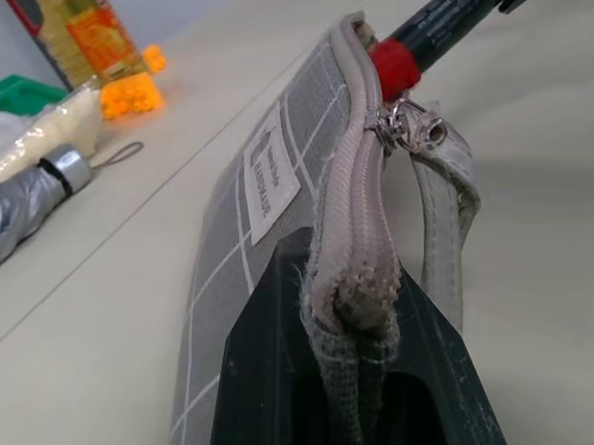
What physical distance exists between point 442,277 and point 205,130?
29.6cm

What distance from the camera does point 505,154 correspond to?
0.197 metres

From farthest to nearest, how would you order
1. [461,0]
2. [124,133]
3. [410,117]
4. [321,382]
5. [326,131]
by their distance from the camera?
[124,133]
[461,0]
[326,131]
[410,117]
[321,382]

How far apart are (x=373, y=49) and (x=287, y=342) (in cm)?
10.8

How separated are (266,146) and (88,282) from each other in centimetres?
15.7

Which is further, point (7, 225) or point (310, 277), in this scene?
point (7, 225)

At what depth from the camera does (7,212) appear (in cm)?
32.4

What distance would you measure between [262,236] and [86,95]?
0.327 metres

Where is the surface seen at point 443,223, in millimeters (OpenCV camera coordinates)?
(31, 0, 103)

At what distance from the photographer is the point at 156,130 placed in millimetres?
416

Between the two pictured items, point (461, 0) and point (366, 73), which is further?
point (461, 0)

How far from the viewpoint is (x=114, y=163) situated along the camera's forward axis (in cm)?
39.2

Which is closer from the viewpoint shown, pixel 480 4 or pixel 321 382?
pixel 321 382

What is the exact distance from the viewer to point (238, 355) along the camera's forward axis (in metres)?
0.066

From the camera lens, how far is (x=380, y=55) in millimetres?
140

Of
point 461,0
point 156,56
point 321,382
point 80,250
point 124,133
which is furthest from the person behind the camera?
point 156,56

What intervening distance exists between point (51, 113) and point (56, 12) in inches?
8.43

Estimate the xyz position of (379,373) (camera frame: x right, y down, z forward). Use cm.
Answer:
(1.0, 1.9, 6.0)

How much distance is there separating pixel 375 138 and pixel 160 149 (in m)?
0.314

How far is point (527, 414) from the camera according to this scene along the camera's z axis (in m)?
0.117

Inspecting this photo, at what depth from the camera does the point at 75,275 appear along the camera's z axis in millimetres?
269

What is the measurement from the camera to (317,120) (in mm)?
128

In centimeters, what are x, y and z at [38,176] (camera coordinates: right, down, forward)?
(-19.5, -3.5, 34.8)
